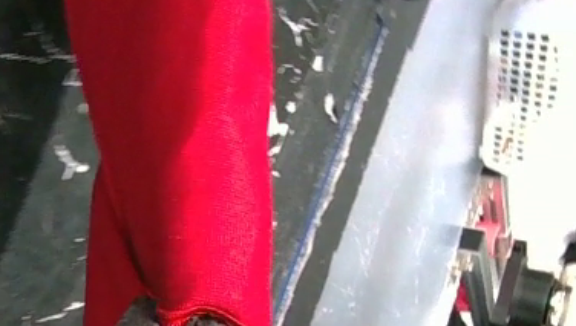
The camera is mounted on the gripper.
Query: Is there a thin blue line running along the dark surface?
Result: Yes, a thin blue line runs diagonally along the dark surface.
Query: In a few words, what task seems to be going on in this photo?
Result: Handling a piece of red fabric
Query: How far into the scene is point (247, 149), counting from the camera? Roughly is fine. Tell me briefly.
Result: Maybe 140 millimetres.
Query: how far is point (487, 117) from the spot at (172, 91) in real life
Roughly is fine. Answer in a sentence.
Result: The distance is about 771 millimetres.
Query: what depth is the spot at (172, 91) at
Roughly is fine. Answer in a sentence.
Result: It's about 136 millimetres away.
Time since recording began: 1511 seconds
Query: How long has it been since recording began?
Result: It has been 1511 seconds since recording began.
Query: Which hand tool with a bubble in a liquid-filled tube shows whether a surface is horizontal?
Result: A spirit level shows whether a surface is horizontal.
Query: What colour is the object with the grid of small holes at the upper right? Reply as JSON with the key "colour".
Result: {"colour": "white"}
